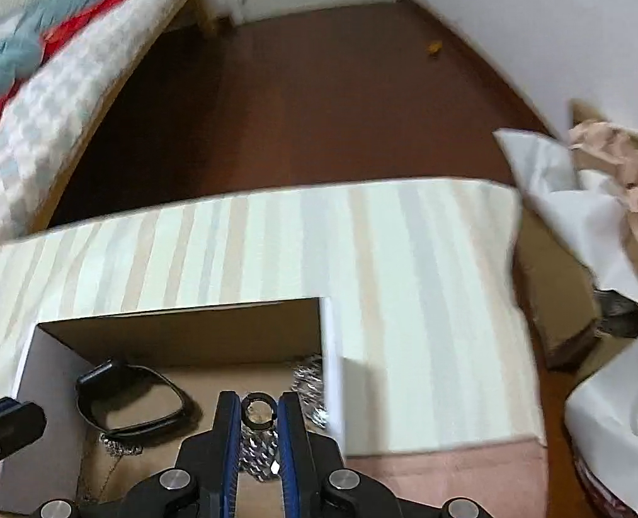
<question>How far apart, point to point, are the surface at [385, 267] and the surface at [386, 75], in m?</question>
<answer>That's roughly 1.267 meters.</answer>
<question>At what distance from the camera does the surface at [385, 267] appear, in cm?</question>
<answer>The camera is 26.8 centimeters from the surface at [385, 267].</answer>
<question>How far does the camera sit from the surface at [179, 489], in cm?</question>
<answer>The depth is 6.3 centimeters.</answer>
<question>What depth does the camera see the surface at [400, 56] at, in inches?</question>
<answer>Close to 55.2 inches.</answer>
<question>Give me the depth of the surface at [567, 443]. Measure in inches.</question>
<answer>21.1 inches from the camera.</answer>
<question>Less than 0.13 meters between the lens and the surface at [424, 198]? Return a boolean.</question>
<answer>False</answer>
